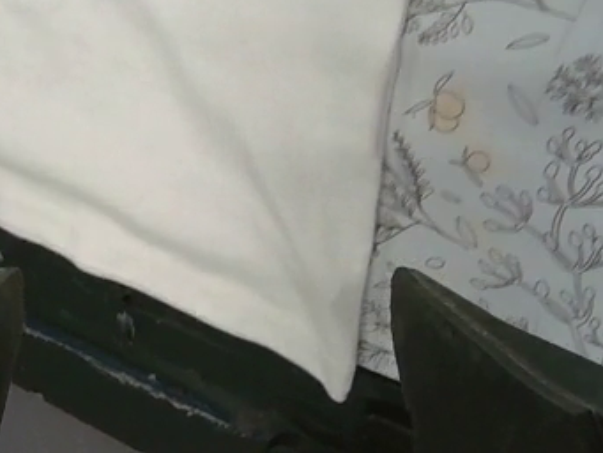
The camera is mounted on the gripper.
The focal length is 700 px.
Which one is more distant from the lens: point column 206, row 184 or point column 462, row 103?
a. point column 206, row 184
b. point column 462, row 103
a. point column 206, row 184
Does point column 144, row 223 sit beyond the 200 mm mark from the camera?
a. No
b. Yes
b. Yes
Let me know the depth of point column 207, row 80.
a. 455 mm
b. 252 mm
c. 823 mm
d. 1488 mm
b. 252 mm
